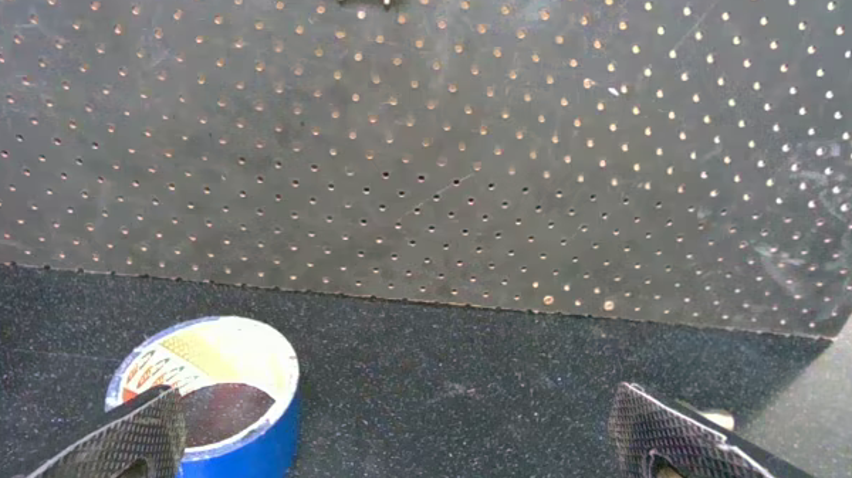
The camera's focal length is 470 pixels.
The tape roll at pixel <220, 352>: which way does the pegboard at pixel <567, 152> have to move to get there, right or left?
left

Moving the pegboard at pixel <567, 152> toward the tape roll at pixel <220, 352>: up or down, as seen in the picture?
down

